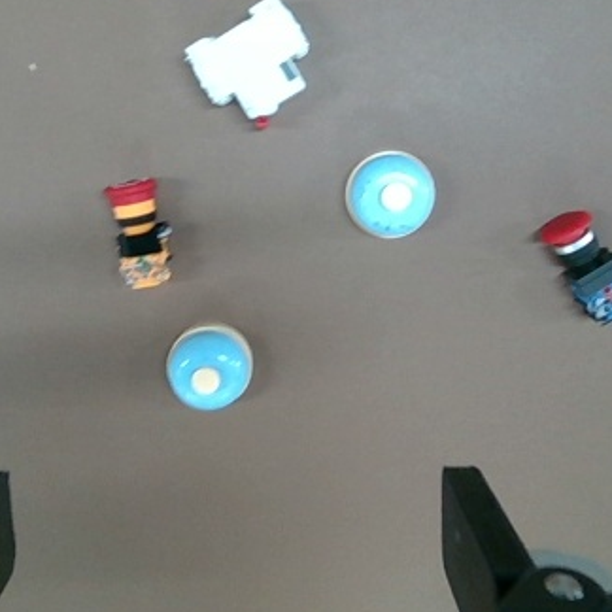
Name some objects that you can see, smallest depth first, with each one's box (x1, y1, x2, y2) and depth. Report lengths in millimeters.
- blue round cap: [346, 151, 436, 238], 514 mm
- blue round cap: [166, 323, 251, 410], 529 mm
- small toy figure: [104, 178, 172, 289], 530 mm

